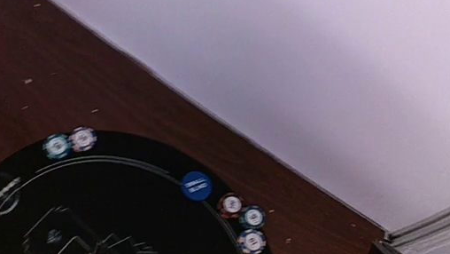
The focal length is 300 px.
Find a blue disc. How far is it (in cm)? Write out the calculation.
Pixel: (195, 186)
Opposite edges: (182, 186), (212, 186)
Apparent span = 212 - 182 = 30 px
Physical span ~ 4.8 cm
Distance from the camera = focal length * physical span / apparent span = 300 * 4.8 / 30 = 48.0 cm
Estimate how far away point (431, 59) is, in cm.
32.7
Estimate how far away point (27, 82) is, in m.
0.433
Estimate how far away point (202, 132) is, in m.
0.524
